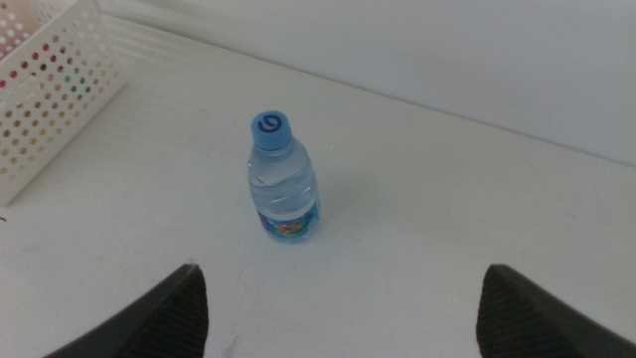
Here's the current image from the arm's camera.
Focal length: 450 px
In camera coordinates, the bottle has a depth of 0.393m.
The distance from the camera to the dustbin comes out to 0.519m.
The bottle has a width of 0.059m.
